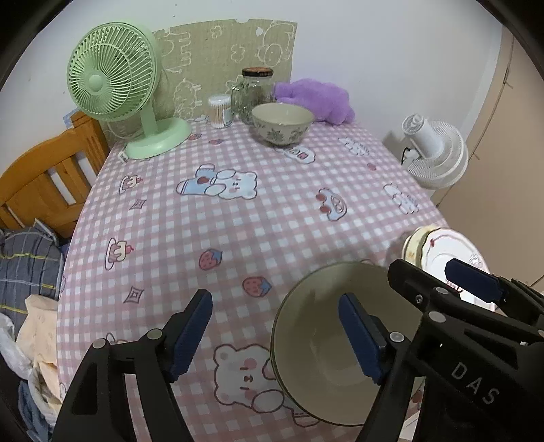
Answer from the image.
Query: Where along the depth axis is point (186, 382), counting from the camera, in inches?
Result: 6 inches
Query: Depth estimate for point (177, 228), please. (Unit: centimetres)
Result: 26 centimetres
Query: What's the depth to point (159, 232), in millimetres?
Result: 259 millimetres
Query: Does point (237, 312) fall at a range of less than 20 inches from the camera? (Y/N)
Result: Y
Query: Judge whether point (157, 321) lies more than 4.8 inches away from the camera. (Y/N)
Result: Y
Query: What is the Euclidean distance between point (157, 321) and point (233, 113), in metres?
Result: 0.45 metres
